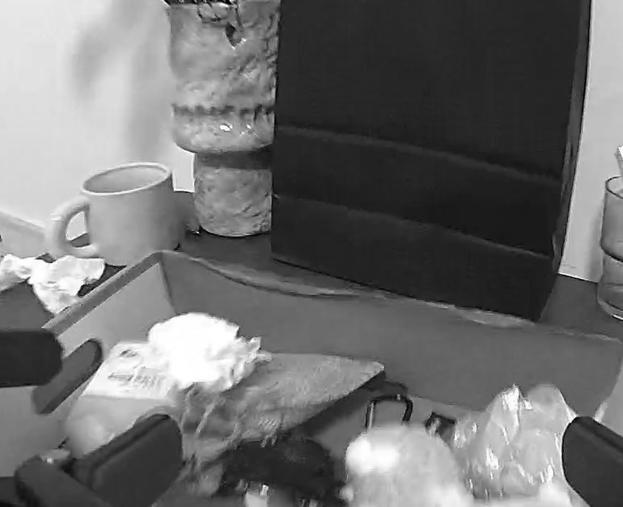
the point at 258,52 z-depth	21 inches.
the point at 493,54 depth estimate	15 inches.
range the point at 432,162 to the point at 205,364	10 inches.
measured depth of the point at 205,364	12 inches.
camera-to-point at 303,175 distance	20 inches.
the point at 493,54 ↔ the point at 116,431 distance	14 inches.
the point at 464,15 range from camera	15 inches.
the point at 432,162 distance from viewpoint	18 inches.
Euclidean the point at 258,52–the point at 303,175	5 inches.
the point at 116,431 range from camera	12 inches.
